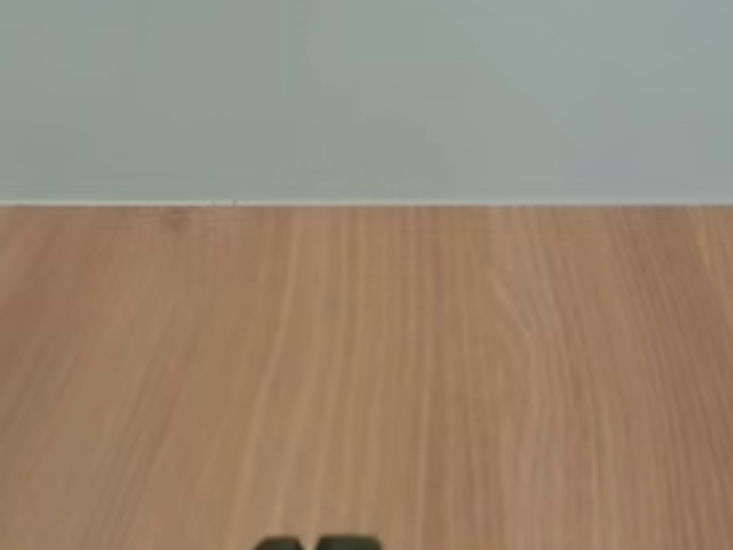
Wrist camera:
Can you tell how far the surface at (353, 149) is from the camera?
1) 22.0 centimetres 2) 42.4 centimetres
2
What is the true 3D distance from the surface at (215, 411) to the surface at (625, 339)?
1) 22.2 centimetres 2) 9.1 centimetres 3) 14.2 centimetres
3
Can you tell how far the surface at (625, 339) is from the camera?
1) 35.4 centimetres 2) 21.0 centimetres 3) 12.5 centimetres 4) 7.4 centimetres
1
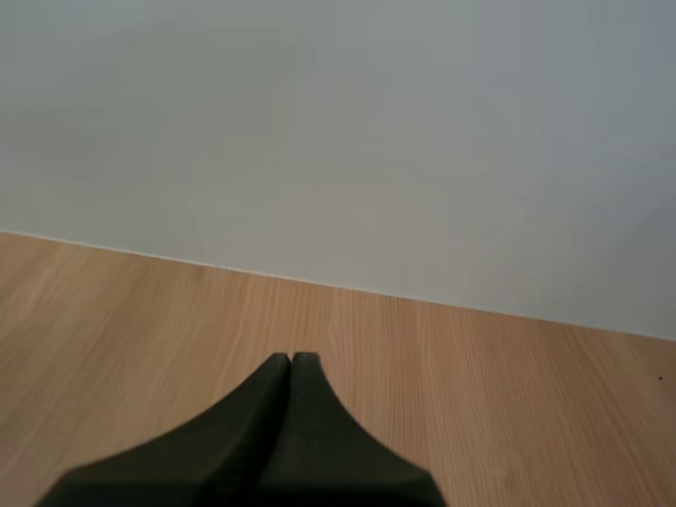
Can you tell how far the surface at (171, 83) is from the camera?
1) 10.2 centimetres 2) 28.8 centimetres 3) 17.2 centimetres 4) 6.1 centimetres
2
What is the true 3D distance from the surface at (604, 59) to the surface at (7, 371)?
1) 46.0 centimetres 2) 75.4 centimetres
1
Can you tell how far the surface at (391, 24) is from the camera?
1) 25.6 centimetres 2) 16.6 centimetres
1
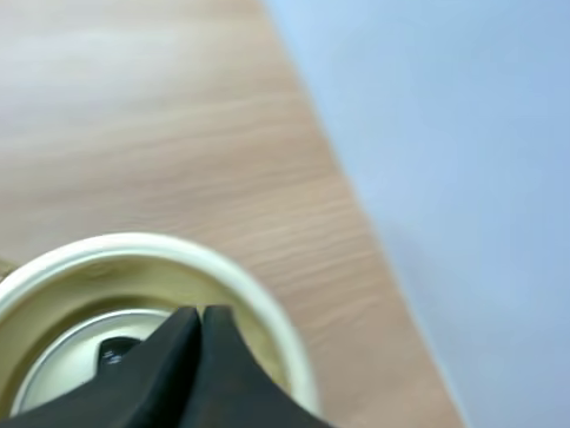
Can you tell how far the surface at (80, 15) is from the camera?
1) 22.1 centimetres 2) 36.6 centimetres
2
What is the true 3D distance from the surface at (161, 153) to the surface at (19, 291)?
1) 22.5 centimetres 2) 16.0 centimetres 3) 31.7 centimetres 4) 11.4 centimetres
2
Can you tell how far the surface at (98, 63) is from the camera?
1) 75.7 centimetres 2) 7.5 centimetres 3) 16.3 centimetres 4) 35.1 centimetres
4
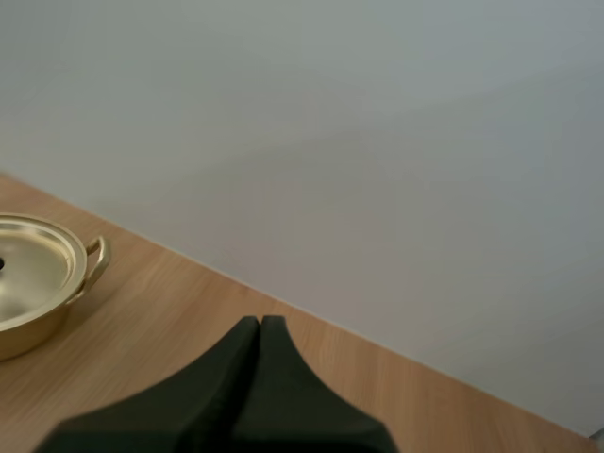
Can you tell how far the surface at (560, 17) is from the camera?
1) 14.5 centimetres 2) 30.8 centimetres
2
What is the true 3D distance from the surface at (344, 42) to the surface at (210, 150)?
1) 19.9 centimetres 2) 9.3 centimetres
1
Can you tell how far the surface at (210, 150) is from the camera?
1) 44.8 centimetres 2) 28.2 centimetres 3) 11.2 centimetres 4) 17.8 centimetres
1
